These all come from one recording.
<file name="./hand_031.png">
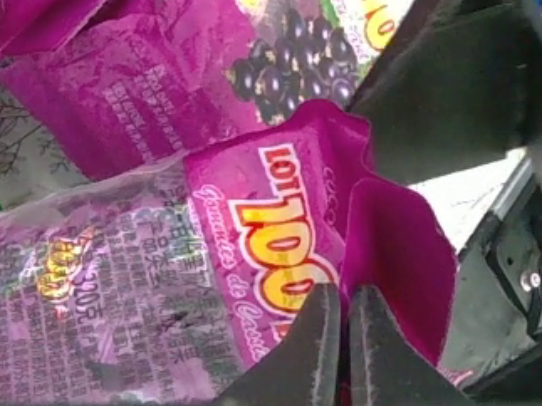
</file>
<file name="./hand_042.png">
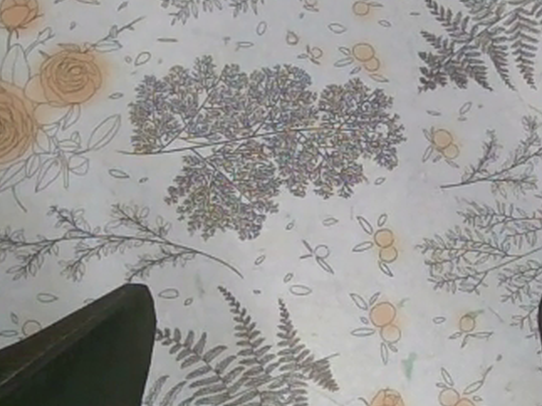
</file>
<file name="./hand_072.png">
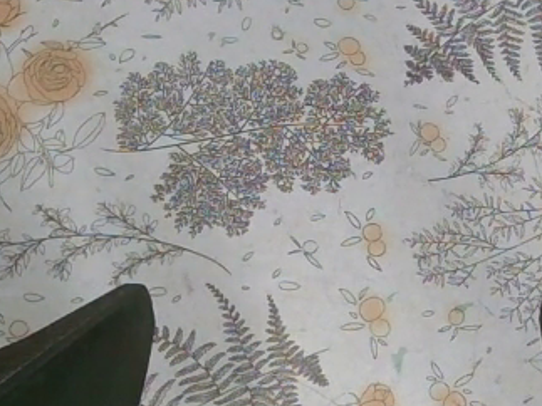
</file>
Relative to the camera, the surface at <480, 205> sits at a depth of 35.7 cm.
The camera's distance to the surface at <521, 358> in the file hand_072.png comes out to 34.5 cm.
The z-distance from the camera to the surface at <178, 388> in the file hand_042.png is 32.3 cm.
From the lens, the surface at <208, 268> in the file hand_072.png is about 33.5 cm away.
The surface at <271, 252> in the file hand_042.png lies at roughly 33.9 cm from the camera.
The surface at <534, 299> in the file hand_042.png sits 35.0 cm from the camera.
